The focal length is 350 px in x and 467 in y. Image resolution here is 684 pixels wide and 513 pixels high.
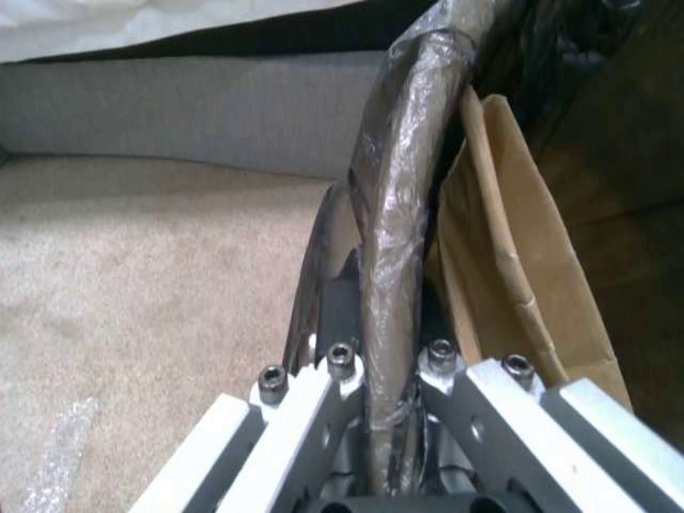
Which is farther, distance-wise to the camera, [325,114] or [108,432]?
[325,114]

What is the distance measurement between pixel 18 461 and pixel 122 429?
0.096 metres

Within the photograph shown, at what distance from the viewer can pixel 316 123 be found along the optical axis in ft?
1.881

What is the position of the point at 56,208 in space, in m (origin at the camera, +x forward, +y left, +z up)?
(0.558, 0.459, 0.059)

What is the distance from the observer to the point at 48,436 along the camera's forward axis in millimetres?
356

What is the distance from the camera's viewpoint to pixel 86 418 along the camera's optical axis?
0.366m

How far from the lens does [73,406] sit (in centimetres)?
37.3

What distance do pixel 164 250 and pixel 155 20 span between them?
0.230 meters

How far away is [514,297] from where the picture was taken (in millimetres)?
120

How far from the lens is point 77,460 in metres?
0.342

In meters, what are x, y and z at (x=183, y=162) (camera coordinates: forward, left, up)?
(0.633, 0.286, 0.130)

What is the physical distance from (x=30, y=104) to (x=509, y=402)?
78.2 cm

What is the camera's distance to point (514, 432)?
0.244 feet

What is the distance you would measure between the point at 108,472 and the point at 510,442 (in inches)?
15.42

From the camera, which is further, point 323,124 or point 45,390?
point 323,124

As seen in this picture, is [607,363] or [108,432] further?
[108,432]

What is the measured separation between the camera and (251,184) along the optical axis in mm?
590

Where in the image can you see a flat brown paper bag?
(527,270)
